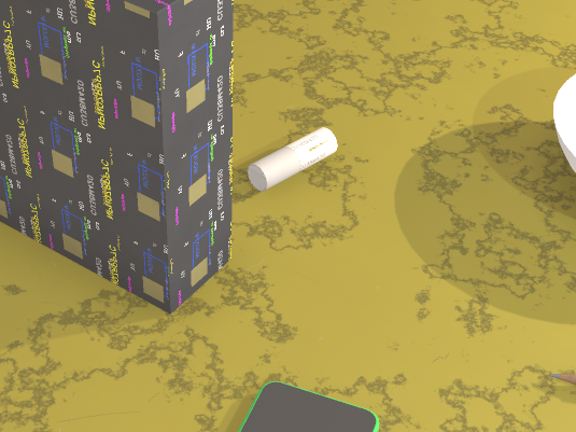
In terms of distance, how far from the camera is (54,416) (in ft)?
1.94

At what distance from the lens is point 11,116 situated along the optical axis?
2.097 feet

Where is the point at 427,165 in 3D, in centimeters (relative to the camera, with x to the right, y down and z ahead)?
(10.4, -3.8, 78.1)

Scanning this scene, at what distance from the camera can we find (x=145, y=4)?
52.3 cm

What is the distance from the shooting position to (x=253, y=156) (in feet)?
2.56

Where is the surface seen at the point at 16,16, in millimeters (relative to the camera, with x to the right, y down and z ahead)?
(-149, -110, 584)

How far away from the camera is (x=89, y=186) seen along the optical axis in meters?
0.63

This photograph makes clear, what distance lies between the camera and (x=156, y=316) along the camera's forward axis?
653 mm

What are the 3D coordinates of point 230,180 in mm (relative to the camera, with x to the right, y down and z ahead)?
(-35, -22, 650)

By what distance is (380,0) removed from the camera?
38.10 inches

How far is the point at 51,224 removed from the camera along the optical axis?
678 millimetres

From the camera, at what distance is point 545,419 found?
0.60 m
